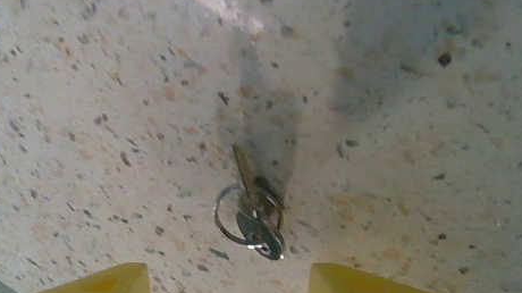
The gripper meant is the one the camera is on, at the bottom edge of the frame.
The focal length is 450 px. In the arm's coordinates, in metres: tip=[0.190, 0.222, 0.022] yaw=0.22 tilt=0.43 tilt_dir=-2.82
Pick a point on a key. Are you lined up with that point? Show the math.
Key: at (249, 208)
Where the gripper would land: (251, 243)
Error right in the picture: about -0.001 m
Error up in the picture: about 0.010 m
Picture right, in the arm's axes = (cos(yaw), sin(yaw)) = (cos(0.22), sin(0.22)) = (0.976, 0.218)
Picture up, in the arm's axes = (-sin(yaw), cos(yaw)) = (-0.218, 0.976)
Move = error right * picture right + error up * picture up = -0.001 * (0.976, 0.218) + 0.010 * (-0.218, 0.976) = (-0.003, 0.010) m
New position = tip + move = (0.190, 0.222) + (-0.003, 0.010) = (0.187, 0.232) m
Distance to move = sqrt((-0.003)^2 + 0.010^2) = 0.010 m
Lined up (within 0.02 m)? 0.010 < 0.02, so yes
